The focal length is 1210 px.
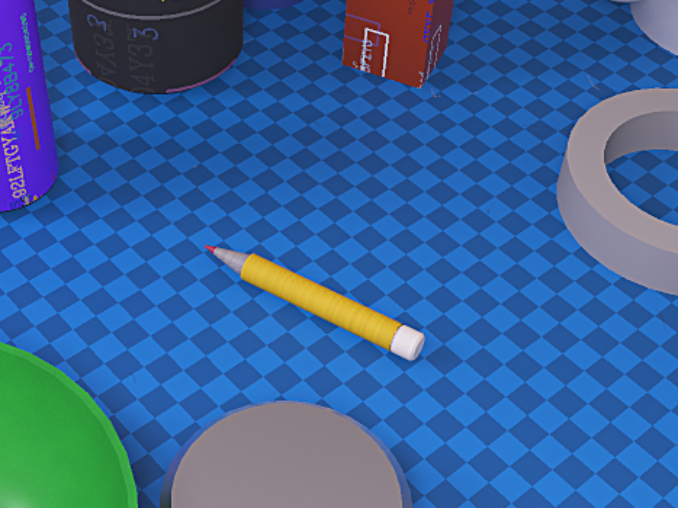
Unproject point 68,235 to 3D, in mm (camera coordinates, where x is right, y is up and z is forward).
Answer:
(-118, 8, 524)

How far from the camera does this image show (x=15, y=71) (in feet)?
1.566

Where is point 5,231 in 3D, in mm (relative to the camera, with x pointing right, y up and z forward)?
(-146, 10, 523)

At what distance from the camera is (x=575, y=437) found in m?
0.470

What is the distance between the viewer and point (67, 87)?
590 millimetres

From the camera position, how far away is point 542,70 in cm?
61.9

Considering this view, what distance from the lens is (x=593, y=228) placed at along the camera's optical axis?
52.6cm

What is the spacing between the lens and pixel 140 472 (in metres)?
0.446

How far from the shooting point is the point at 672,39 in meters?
0.630

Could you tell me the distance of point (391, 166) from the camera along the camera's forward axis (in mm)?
565

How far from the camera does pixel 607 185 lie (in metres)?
0.530

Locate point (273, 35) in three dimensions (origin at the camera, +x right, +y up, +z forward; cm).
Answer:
(-3.4, 11.3, 62.7)
